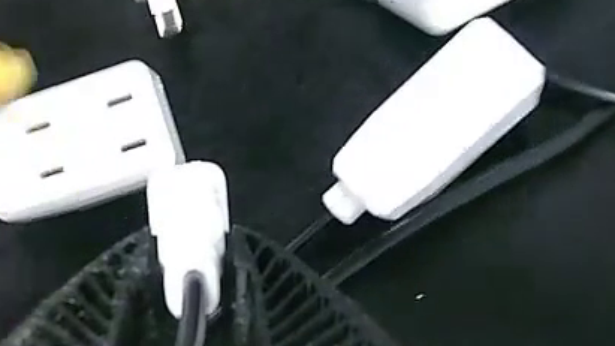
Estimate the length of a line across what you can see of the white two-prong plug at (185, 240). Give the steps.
True size: about 1.3 cm
Edges: (157, 242), (225, 238)
Size in pixels = sqrt((225 - 157)^2 + (242 - 238)^2) = 68 px
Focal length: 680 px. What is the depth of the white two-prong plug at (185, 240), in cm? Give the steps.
Distance = focal length * true size / size in pixels = 680 * 1.3 / 68 = 13.0 cm
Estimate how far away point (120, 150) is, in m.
0.167
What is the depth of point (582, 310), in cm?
17.3
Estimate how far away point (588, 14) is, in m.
0.178
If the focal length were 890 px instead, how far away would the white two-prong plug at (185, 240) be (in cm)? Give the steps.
Distance = focal length * true size / size in pixels = 890 * 1.3 / 68 = 17.0 cm
